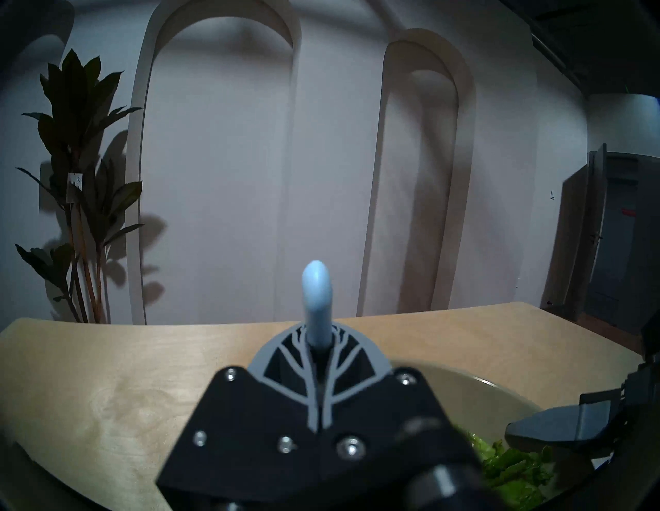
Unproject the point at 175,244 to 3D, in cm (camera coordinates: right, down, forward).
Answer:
(-83.3, -5.0, 135.6)

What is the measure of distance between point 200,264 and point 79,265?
0.608 m

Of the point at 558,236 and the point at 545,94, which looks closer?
the point at 545,94

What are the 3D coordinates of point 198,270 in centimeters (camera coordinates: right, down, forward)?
(-73.1, 10.0, 142.2)

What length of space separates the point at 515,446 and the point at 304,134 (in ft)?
4.633

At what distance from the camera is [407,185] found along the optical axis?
1771 millimetres

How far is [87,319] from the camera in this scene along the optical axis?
3.292 feet

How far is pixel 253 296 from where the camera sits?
60.68 inches

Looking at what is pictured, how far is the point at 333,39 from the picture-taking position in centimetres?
122.5

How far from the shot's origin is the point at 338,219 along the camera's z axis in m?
1.456

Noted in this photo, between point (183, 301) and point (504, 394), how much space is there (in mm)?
1601

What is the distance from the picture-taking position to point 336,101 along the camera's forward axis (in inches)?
51.54

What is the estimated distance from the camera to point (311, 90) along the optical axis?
4.121ft

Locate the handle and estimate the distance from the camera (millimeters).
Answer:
(316, 299), 89 millimeters

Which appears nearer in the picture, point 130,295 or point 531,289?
point 130,295

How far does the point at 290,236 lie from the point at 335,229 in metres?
0.266

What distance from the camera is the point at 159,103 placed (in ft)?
3.872

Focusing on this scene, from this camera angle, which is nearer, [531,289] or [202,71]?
[202,71]
